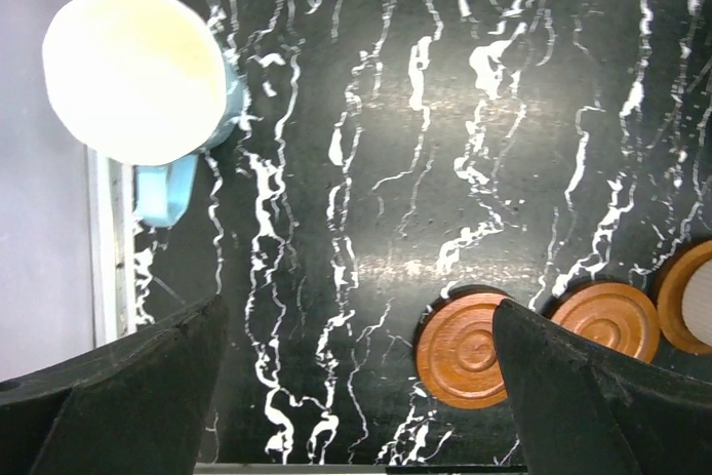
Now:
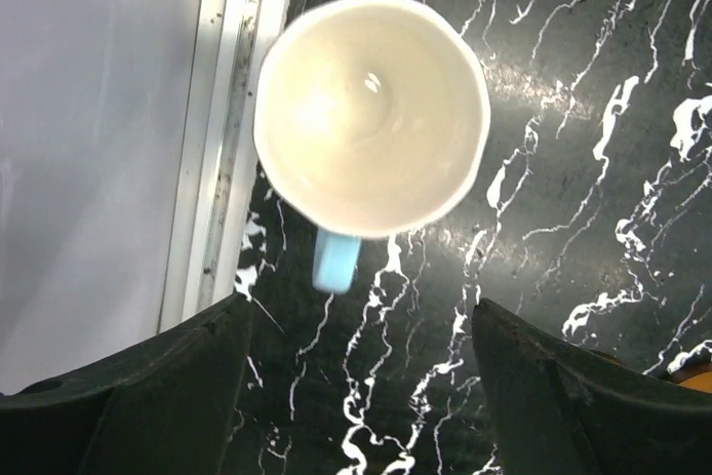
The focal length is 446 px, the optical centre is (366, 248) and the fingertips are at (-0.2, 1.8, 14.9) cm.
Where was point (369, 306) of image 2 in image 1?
[255, 270]
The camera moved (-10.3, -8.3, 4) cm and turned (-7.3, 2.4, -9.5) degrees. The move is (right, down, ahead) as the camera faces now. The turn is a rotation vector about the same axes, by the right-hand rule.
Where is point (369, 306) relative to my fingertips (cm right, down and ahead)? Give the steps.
Same point in image 1: (255, 270)
Lens distortion: small
Corrected for the turn = (255, 270) rotated by (7.3, -2.4, 9.5) degrees = (237, 193)
Disparity in x = 237 − 369 = -132 px
Pixels from centre = 237 − 366 = -129 px
Depth = (focal length × move right − pixels from centre × move ahead) / disparity = (446 × (-10.3) − (-129) × 4) / (-132) = (-4593.8 − (-516)) / (-132) = -4077.8 / (-132) = 30.9 cm
Right of the camera = (x − centre x) × depth / focal length = (369 − 366) × 30.9 / 446 = 0.2 cm
Down from the camera = (y − centre y) × depth / focal length = (306 − 248) × 30.9 / 446 = 4.0 cm
From the fingertips = (right, down, depth) − fingertips = (0.2, 4.0, 30.9) − (-0.2, 1.8, 14.9) = (0.4, 2.2, 16.0) cm
Between the fingers? no
